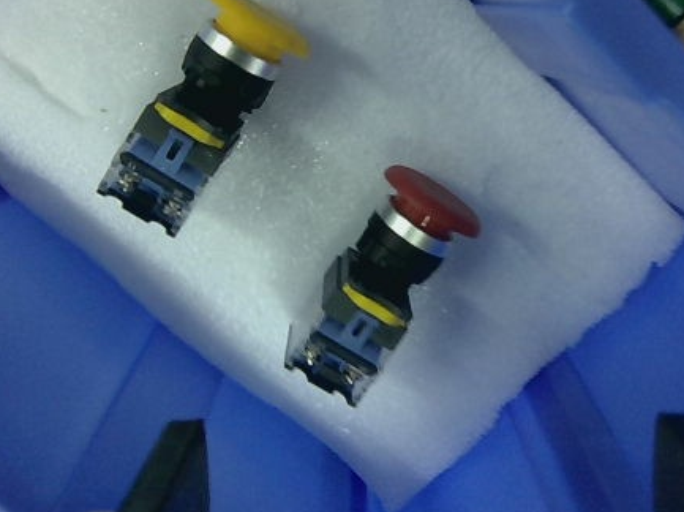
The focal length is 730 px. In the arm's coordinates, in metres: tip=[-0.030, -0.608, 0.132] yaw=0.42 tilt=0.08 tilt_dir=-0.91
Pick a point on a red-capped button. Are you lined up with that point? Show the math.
Red-capped button: pixel (424, 201)
Where the gripper would land: (400, 288)
Gap right in the image ≈ 0.009 m
Gap up in the image ≈ 0.030 m
Image right, in the arm's axes = (cos(yaw), sin(yaw)) = (cos(0.42), sin(0.42)) = (0.913, 0.408)
Image up, in the arm's axes = (-sin(yaw), cos(yaw)) = (-0.408, 0.913)
Move = gap right × image right + gap up × image up = 0.009 × (0.913, 0.408) + 0.030 × (-0.408, 0.913) = (-0.004, 0.031) m
Target = tip + move = (-0.030, -0.608) + (-0.004, 0.031) = (-0.034, -0.577) m
Length of the move = √((-0.004)² + 0.031²) = 0.031 m
Lined up (within 0.02 m)? 0.031 ≥ 0.02, so no
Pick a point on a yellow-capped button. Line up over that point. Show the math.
Yellow-capped button: pixel (256, 27)
Where the gripper would land: (400, 288)
Gap right in the image ≈ -0.045 m
Gap up in the image ≈ 0.089 m
Image right, in the arm's axes = (cos(yaw), sin(yaw)) = (cos(0.42), sin(0.42)) = (0.913, 0.408)
Image up, in the arm's axes = (-sin(yaw), cos(yaw)) = (-0.408, 0.913)
Move = gap right × image right + gap up × image up = -0.045 × (0.913, 0.408) + 0.089 × (-0.408, 0.913) = (-0.077, 0.063) m
Target = tip + move = (-0.030, -0.608) + (-0.077, 0.063) = (-0.107, -0.545) m
Length of the move = √((-0.077)² + 0.063²) = 0.099 m
Lined up already (within 0.02 m)? 0.099 ≥ 0.02, so no
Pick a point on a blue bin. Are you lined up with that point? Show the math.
Blue bin: pixel (21, 386)
Where the gripper would land: (400, 288)
Gap right in the image ≈ -0.113 m
Gap up in the image ≈ -0.012 m
Image right, in the arm's axes = (cos(yaw), sin(yaw)) = (cos(0.42), sin(0.42)) = (0.913, 0.408)
Image up, in the arm's axes = (-sin(yaw), cos(yaw)) = (-0.408, 0.913)
Move = gap right × image right + gap up × image up = -0.113 × (0.913, 0.408) + (-0.012) × (-0.408, 0.913) = (-0.098, -0.057) m
Target = tip + move = (-0.030, -0.608) + (-0.098, -0.057) = (-0.128, -0.665) m
Length of the move = √((-0.098)² + (-0.057)²) = 0.113 m
Lined up (within 0.02 m)? 0.113 ≥ 0.02, so no
